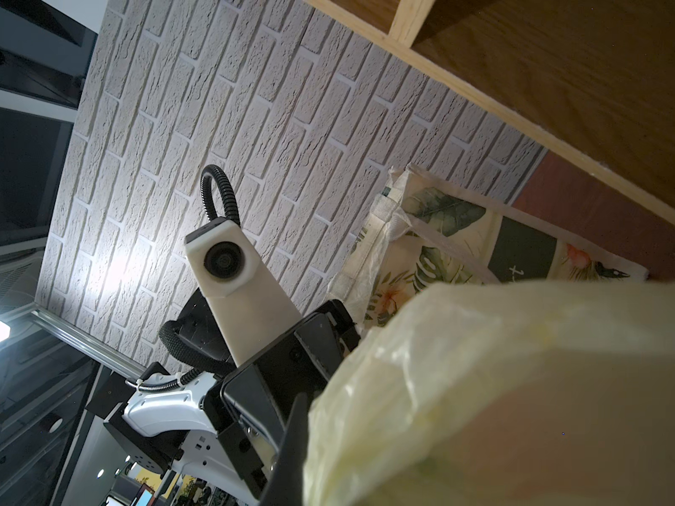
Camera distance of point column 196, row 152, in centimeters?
64 centimeters
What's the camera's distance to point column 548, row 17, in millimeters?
129 millimeters
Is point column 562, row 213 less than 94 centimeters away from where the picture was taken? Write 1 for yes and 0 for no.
1
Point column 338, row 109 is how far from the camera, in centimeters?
63 centimeters
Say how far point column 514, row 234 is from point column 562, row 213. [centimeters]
21 centimeters
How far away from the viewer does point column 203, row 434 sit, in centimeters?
42 centimeters
